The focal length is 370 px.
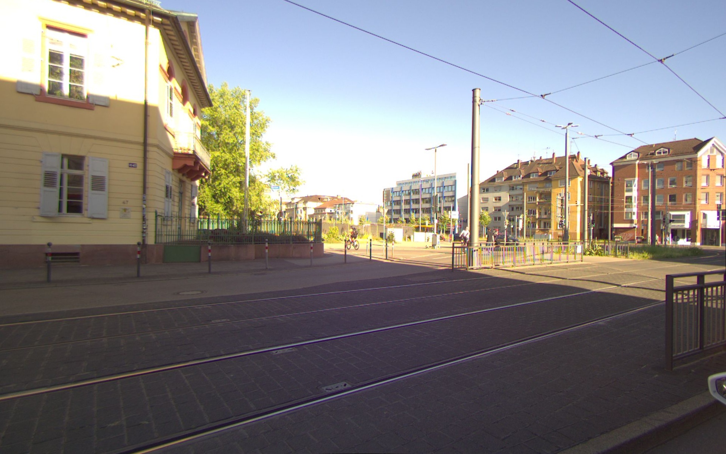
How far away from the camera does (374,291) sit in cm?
824

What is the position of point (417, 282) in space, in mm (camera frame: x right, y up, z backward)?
(1354, -1316, -9734)

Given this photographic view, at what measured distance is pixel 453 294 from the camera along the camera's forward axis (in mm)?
7753

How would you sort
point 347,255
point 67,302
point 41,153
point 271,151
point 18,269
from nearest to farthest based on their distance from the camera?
point 67,302 < point 18,269 < point 41,153 < point 347,255 < point 271,151

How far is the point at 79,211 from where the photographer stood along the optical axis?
42.4ft

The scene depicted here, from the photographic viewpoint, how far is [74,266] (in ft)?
39.1

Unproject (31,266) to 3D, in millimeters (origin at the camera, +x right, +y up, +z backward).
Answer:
(-10402, -1096, -11583)

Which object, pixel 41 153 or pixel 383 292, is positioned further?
pixel 41 153

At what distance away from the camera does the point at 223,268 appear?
41.4ft

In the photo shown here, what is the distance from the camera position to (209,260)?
1462 centimetres

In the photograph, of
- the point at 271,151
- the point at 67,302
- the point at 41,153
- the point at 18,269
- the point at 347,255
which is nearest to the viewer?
the point at 67,302

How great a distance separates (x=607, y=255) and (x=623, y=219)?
238 feet

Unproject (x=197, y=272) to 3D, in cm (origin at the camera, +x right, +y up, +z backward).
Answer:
(-527, -127, -1168)

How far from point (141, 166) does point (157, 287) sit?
6.71m

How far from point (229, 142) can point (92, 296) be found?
51.4 metres

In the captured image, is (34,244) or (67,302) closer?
(67,302)

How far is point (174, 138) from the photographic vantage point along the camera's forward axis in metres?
17.1

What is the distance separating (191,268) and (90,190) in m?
4.58

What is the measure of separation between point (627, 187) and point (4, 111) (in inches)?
3768

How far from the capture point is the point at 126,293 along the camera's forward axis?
310 inches

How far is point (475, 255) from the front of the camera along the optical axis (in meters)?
13.5

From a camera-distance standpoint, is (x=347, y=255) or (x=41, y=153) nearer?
(x=41, y=153)

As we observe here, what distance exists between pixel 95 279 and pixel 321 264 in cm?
721
